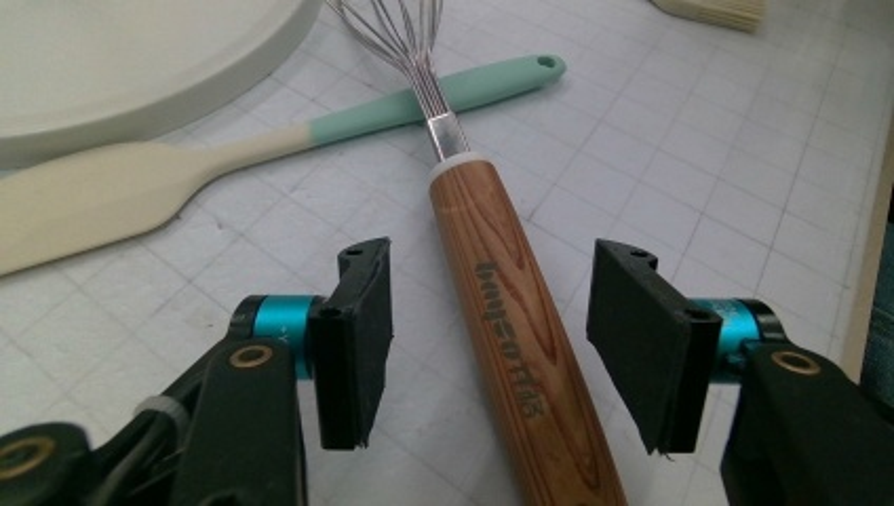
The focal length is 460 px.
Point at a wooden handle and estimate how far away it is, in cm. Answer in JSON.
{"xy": [551, 426], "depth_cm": 10.1}
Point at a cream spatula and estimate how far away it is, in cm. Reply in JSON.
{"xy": [93, 197], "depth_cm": 14.4}
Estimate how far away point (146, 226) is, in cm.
14.0
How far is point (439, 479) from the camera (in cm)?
11.1
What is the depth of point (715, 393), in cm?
10.8
